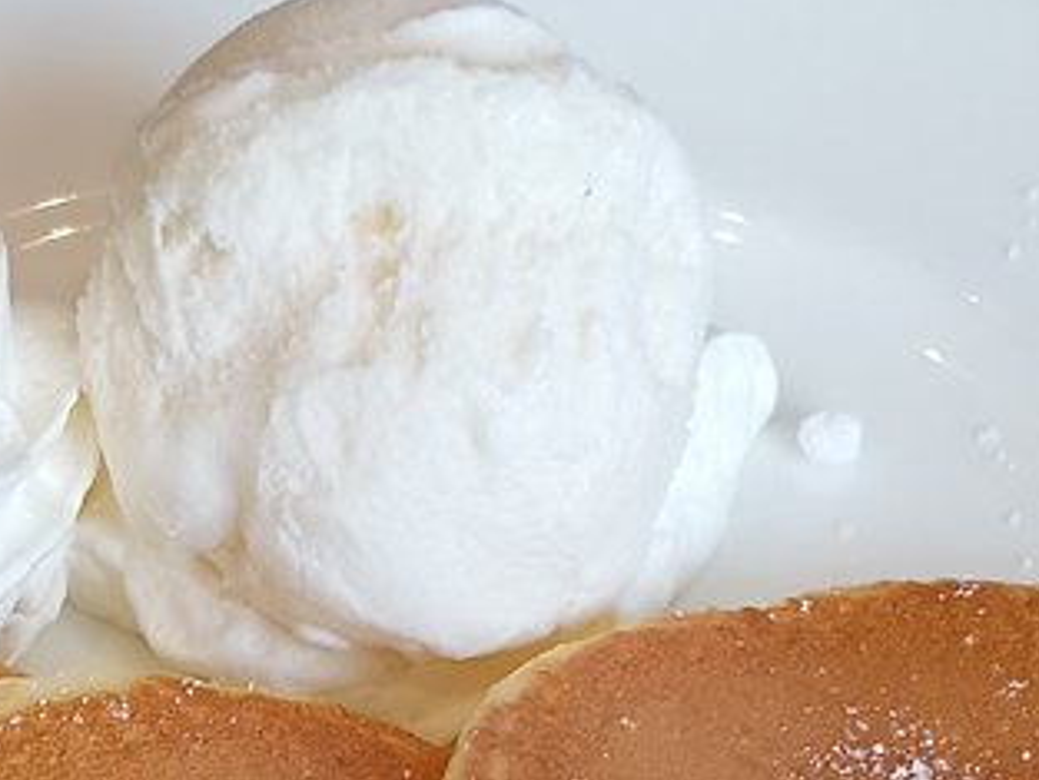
A gripper closing on the vanilla ice cream scoop at pixel (406, 353) needs an opening of about 2.3 inches.
The distance from the camera to the vanilla ice cream scoop at pixel (406, 353) is 14.8 inches.
